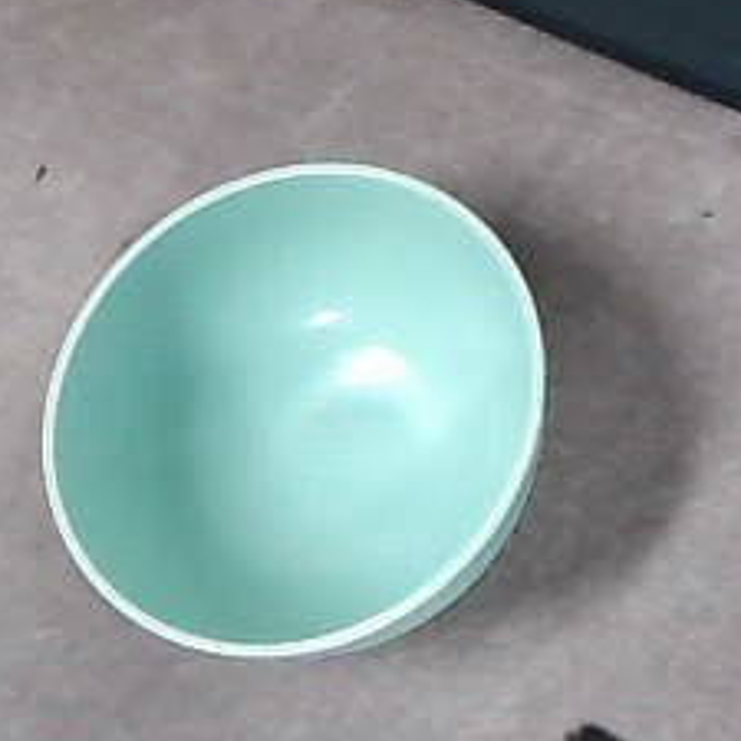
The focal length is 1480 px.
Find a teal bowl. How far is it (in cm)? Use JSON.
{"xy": [298, 380], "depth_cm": 39.2}
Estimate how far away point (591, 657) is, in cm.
34.3
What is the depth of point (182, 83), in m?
0.452
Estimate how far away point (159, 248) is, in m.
0.366
